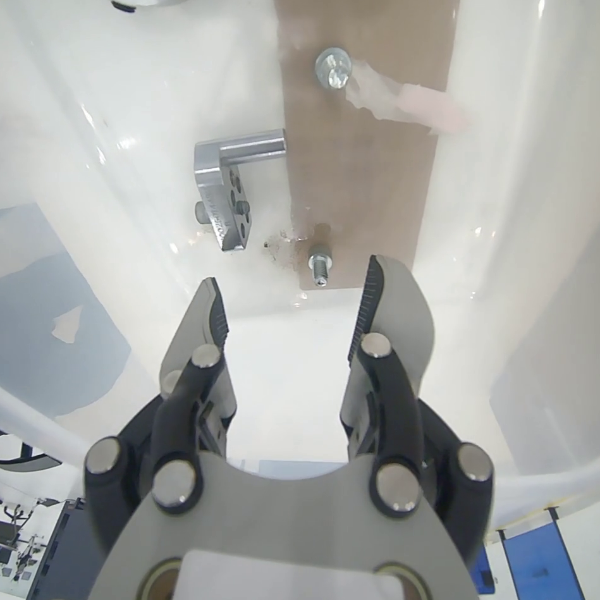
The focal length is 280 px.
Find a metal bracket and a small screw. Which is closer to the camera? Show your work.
Metal bracket: at (223, 206), depth ≈ 11.6 cm
Small screw: at (318, 255), depth ≈ 15.6 cm
Compare the depths: 11.6 < 15.6
Closer to the camera: metal bracket
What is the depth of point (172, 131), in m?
0.12
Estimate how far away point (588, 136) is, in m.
0.12
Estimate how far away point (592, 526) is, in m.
2.60
